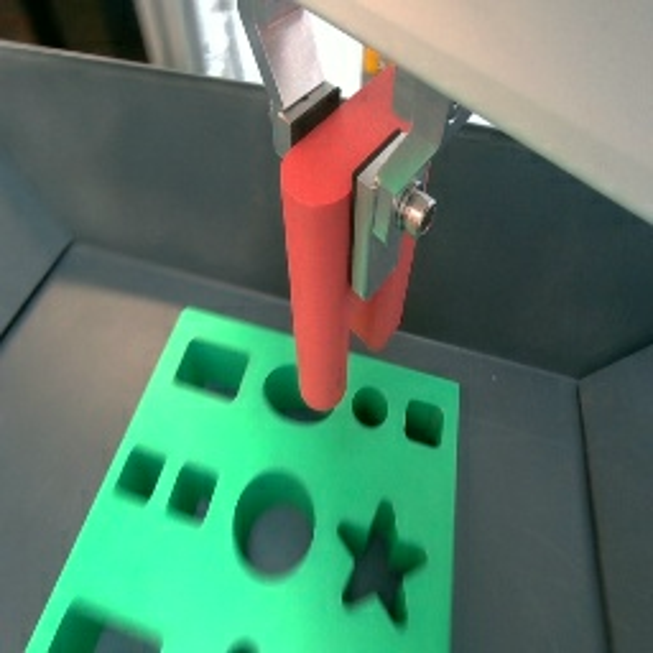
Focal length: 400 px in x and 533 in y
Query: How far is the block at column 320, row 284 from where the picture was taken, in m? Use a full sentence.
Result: The range from the camera to the block at column 320, row 284 is 0.134 m.
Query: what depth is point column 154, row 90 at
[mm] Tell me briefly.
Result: Point column 154, row 90 sits 332 mm from the camera.
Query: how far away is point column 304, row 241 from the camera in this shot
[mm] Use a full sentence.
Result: Point column 304, row 241 lies at roughly 123 mm from the camera.
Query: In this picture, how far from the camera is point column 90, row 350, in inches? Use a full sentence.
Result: Point column 90, row 350 lies at roughly 14.9 in from the camera.
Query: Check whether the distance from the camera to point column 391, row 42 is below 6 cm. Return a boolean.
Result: False
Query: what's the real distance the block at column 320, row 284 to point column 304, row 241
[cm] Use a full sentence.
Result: A straight line from the block at column 320, row 284 to point column 304, row 241 would be 1.5 cm long.
